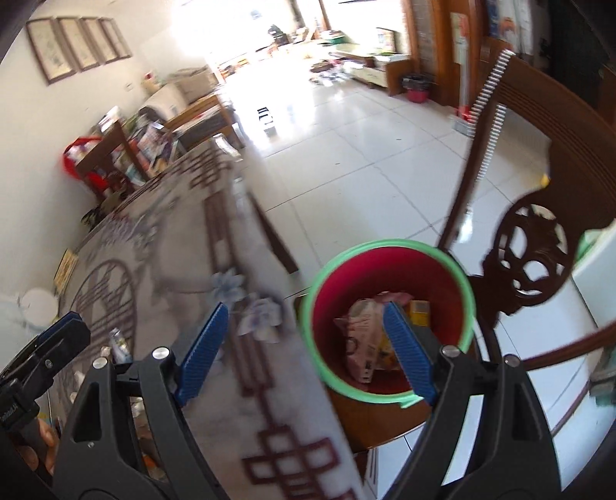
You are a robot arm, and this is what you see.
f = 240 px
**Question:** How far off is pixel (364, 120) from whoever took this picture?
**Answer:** 1.77 m.

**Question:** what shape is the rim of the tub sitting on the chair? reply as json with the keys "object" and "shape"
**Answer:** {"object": "tub rim", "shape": "round"}

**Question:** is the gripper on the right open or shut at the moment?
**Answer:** the gripper on the right is open.

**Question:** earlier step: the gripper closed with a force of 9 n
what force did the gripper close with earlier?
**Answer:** 9 n

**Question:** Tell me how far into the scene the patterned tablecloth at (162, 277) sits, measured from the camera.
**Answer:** 0.34 m.

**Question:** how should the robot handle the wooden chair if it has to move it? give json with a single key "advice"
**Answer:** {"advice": "take what's on the seat off first, then hold the chair firmly by its wooden frame and move it slowly so it doesn't tip"}

